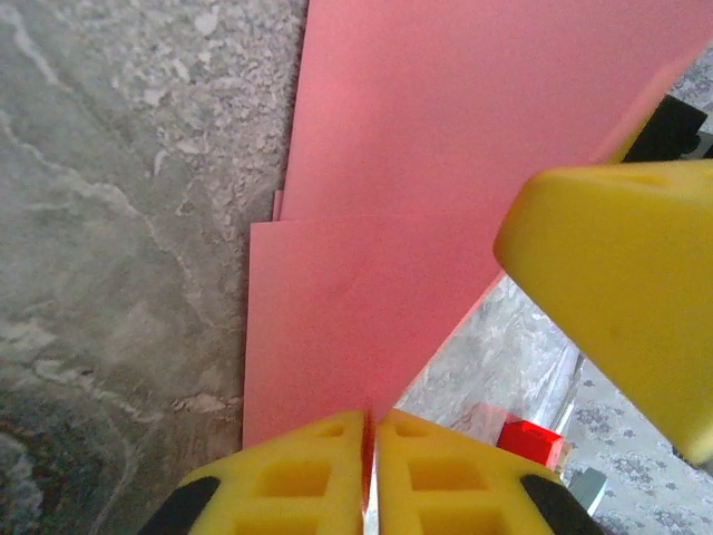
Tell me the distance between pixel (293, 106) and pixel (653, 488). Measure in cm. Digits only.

75.7

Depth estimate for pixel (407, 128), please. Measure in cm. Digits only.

9.3

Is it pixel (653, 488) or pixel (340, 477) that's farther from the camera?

pixel (653, 488)

